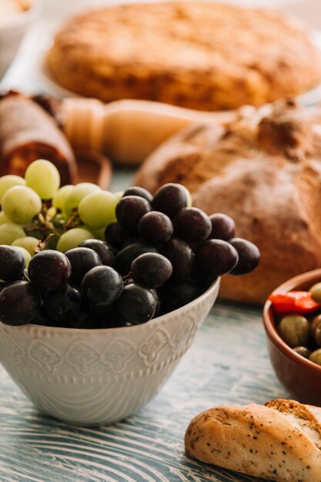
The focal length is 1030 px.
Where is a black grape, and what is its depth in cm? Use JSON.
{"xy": [130, 256], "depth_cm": 54.6}
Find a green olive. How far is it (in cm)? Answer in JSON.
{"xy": [294, 330], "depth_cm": 59.8}
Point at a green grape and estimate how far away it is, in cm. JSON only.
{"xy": [98, 209], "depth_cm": 57.0}
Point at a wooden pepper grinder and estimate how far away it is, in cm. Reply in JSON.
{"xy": [128, 125], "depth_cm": 92.2}
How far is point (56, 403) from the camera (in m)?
0.57
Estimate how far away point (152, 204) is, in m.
0.58
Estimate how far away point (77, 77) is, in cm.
101.4
